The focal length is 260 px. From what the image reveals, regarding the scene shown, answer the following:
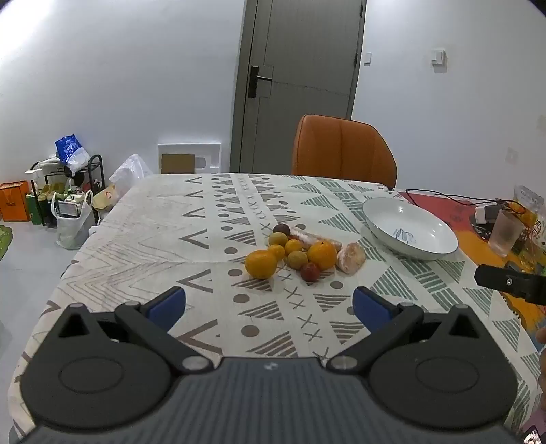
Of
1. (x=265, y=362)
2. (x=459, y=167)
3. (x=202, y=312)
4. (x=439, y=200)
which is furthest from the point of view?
(x=459, y=167)

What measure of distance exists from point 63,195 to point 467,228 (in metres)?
2.097

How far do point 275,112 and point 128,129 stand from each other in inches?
41.56

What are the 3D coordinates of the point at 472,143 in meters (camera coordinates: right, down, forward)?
(0.857, -0.366, 0.789)

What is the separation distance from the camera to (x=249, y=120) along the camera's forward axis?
1673 millimetres

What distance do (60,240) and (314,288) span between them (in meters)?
1.806

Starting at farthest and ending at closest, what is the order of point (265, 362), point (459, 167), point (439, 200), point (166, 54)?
point (166, 54)
point (459, 167)
point (439, 200)
point (265, 362)

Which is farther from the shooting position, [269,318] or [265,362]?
[269,318]

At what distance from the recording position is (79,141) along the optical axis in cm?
142.5

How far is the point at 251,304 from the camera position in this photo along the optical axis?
0.908 feet

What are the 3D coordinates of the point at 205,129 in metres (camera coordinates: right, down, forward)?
(-0.453, -0.691, 1.643)

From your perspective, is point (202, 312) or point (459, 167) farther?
point (459, 167)

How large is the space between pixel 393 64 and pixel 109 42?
1887 mm

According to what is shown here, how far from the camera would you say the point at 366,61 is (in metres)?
1.472

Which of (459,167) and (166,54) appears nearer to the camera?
(459,167)

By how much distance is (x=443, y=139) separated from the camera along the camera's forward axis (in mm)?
963

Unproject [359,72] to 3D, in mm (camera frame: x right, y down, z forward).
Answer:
(672, -1181, 1577)

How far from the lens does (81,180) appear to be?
145.4cm

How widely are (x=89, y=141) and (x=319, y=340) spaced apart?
78.10 inches

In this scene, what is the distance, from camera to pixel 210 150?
170.2cm

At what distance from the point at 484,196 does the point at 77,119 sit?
2440 mm

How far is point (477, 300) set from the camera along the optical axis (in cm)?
29.9

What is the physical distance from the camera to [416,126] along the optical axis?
1.132 metres
